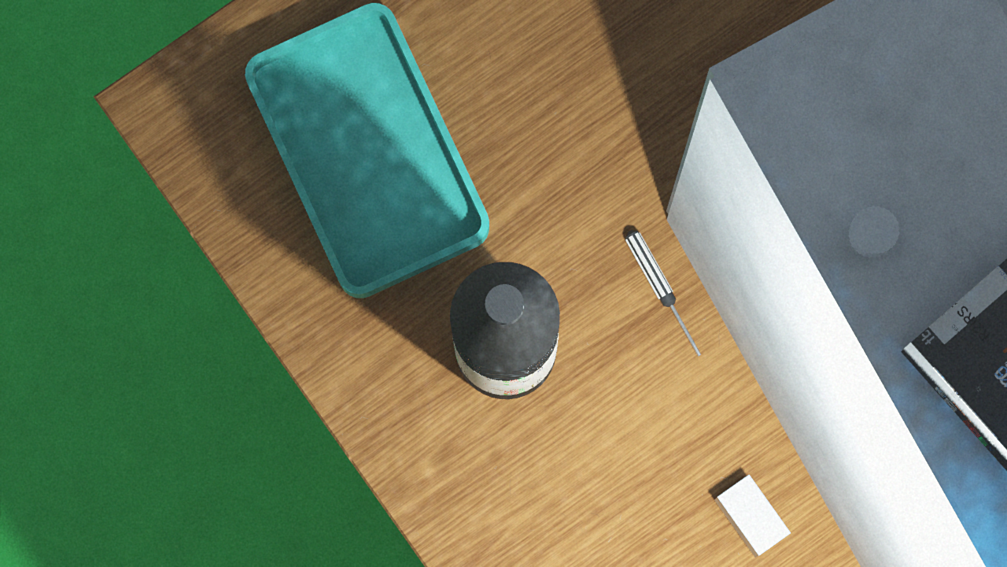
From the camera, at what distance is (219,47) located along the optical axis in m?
2.75

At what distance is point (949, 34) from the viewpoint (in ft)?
6.94

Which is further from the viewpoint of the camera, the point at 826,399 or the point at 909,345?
the point at 826,399

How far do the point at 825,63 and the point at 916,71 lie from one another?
6.2cm

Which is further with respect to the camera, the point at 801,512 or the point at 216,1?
the point at 216,1

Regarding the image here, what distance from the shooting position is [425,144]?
8.953 feet

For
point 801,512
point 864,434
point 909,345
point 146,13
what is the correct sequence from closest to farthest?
1. point 909,345
2. point 864,434
3. point 801,512
4. point 146,13

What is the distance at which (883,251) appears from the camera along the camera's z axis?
6.813 feet

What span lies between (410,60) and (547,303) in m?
0.35

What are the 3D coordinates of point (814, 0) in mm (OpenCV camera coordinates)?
(275, -250, 2748)

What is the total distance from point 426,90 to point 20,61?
1.04m

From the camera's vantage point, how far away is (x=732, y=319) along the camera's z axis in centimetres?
264.8

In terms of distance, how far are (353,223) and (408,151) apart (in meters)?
0.08

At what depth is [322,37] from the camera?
2.73 metres

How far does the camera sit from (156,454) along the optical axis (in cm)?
356.0

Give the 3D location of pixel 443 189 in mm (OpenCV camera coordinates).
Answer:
(-53, -82, 2723)

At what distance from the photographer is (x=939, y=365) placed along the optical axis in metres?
2.03
